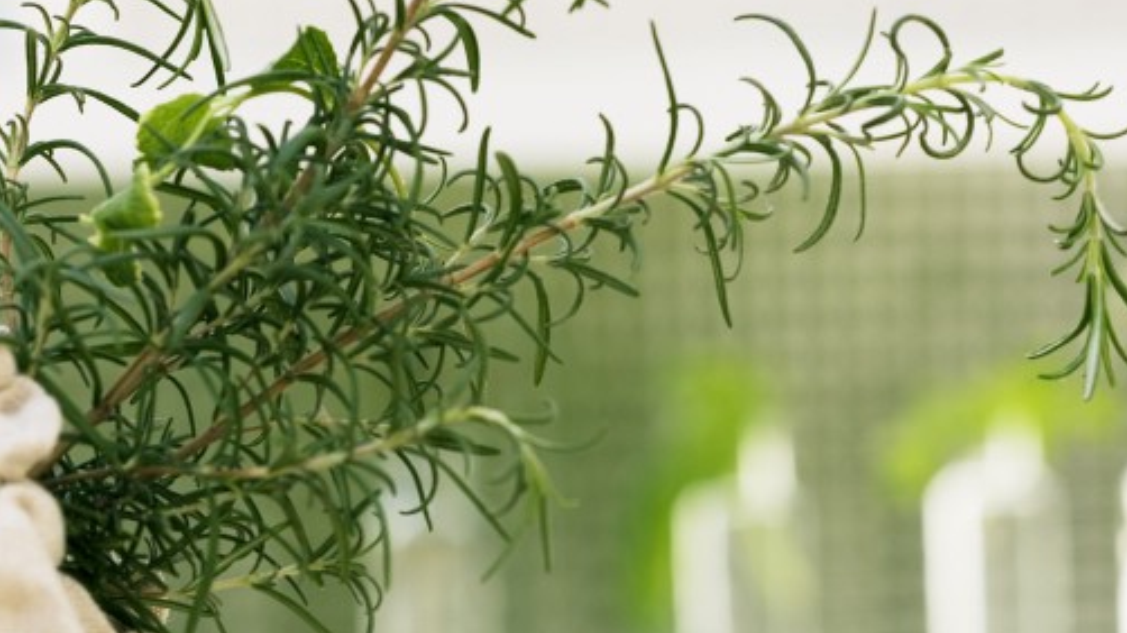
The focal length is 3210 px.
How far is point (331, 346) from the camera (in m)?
0.551
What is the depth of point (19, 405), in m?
0.543
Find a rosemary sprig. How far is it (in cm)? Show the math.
Pixel: (394, 248)
Opposite edges: (16, 346), (1103, 95)
Apparent size = √((1103 − 16)² + (346 − 95)²) = 1116 px
Real size ≈ 20.0 cm
Depth = focal length × real size / apparent size = 3210 × 20.0 / 1116 = 57.5 cm
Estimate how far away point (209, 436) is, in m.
0.552
